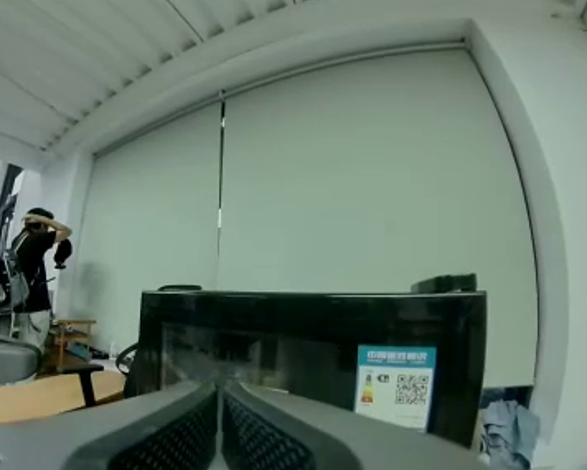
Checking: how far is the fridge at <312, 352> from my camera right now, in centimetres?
21.6 cm
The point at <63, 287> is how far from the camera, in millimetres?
1768 mm
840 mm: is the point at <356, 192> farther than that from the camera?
yes
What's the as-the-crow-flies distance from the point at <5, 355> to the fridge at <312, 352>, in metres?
0.243 m
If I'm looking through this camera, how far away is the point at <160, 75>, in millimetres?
1735 mm
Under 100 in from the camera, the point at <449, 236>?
yes
